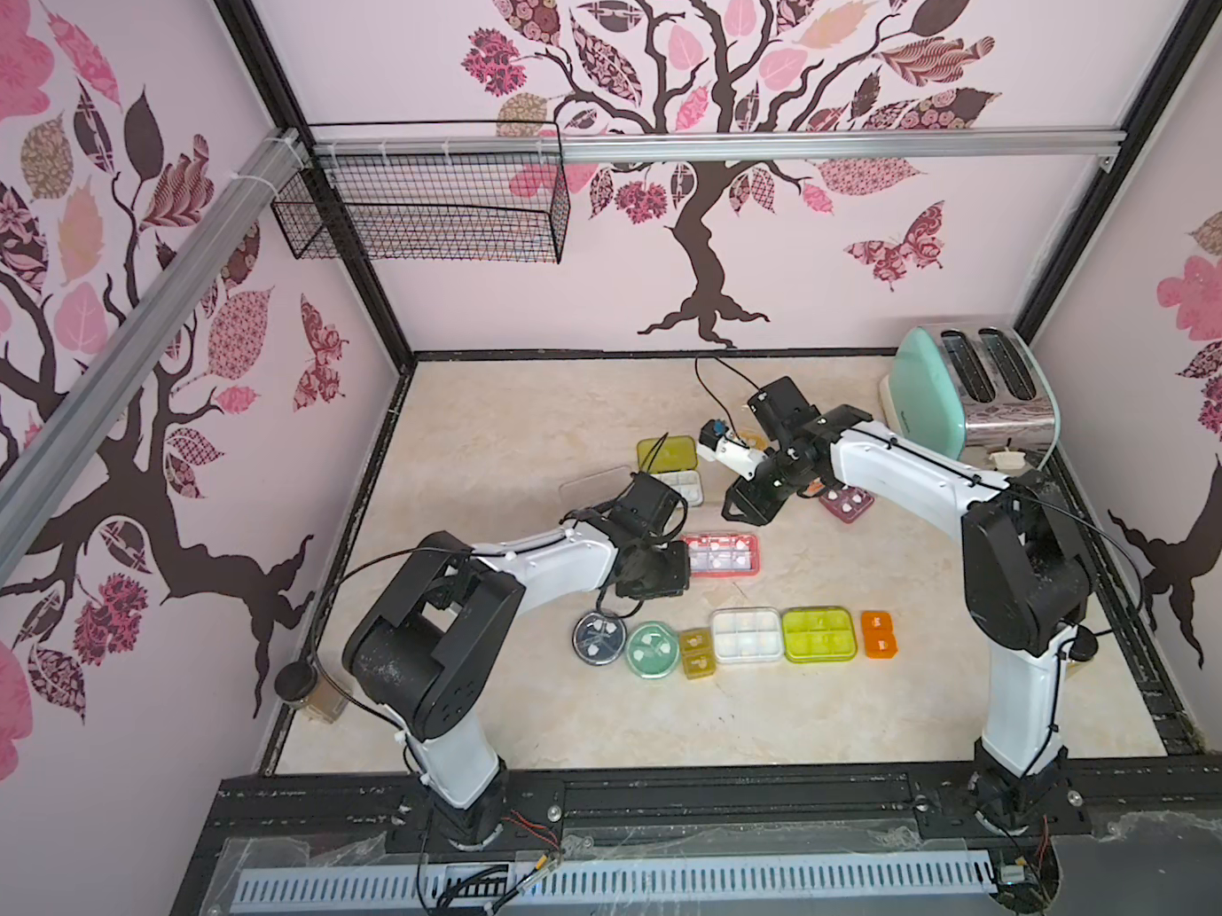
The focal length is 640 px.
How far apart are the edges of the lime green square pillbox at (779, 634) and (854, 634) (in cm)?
10.2
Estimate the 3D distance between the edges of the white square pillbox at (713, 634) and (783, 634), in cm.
9.6
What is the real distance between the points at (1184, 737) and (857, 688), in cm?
42.2
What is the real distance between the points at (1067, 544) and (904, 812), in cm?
43.0
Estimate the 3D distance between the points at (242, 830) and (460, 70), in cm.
97.9
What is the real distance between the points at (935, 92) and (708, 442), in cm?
59.3
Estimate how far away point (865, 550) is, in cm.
97.7
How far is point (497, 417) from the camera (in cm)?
114.3
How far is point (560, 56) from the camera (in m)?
0.865
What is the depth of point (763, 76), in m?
0.895
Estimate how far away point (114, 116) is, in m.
0.641
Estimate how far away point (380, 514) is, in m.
1.013
